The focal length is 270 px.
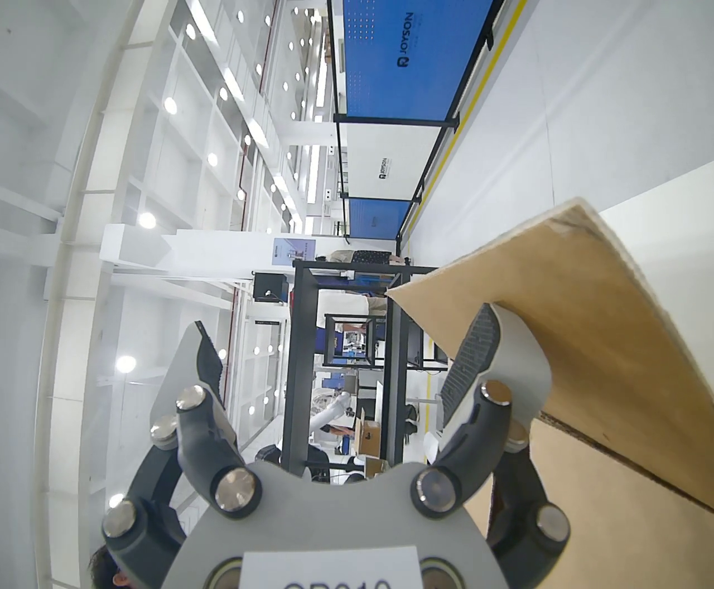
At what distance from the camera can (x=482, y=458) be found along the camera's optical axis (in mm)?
62

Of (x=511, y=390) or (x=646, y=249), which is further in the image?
(x=646, y=249)

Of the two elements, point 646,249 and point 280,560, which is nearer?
point 280,560

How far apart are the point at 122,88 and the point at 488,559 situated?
4889 mm

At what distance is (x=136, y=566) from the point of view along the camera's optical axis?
0.168ft

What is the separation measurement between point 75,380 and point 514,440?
4082 millimetres

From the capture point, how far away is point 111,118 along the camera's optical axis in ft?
10.001

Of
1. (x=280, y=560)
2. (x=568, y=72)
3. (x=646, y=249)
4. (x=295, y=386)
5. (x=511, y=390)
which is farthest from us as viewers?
(x=568, y=72)

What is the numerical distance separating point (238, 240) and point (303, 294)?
10.841 ft

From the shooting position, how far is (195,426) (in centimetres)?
6.9

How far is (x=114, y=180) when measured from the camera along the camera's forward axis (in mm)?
2982

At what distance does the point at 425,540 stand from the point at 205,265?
426.8 centimetres

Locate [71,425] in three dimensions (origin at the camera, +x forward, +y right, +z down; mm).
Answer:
(2627, -2925, 1407)

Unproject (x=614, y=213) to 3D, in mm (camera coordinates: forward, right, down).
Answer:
(281, 292, -86)

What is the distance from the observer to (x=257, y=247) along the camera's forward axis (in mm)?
3714

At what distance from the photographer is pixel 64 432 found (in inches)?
102.70

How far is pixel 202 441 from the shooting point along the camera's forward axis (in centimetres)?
6.6

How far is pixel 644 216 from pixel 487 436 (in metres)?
0.332

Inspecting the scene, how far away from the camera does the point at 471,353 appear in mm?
89

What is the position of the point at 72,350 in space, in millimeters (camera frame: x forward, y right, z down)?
(2765, -3006, 644)

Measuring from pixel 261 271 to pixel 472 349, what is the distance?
12.638 ft

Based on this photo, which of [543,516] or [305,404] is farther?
[305,404]

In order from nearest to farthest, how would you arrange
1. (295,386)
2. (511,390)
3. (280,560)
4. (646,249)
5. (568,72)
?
(280,560) → (511,390) → (646,249) → (295,386) → (568,72)
